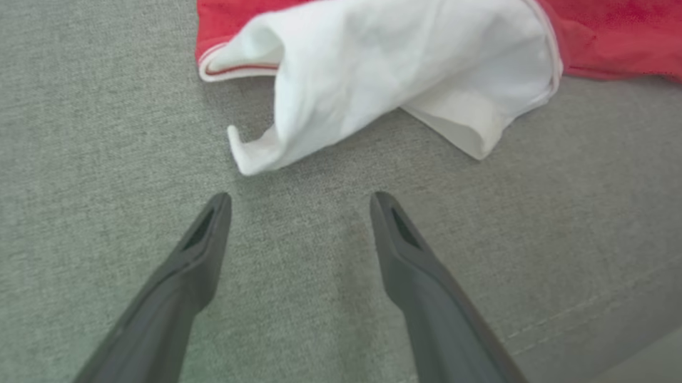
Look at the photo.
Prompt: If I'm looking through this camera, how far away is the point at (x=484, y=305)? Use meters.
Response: Depth: 0.129 m.

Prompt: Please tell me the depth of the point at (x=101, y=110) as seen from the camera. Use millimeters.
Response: Approximately 125 mm.

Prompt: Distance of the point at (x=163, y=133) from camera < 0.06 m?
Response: no

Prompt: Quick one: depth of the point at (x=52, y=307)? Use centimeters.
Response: Depth: 9.6 cm.

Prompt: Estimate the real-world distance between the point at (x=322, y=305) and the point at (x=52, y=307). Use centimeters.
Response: Just about 8.7 cm.

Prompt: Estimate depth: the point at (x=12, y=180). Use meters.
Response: 0.107 m or so.

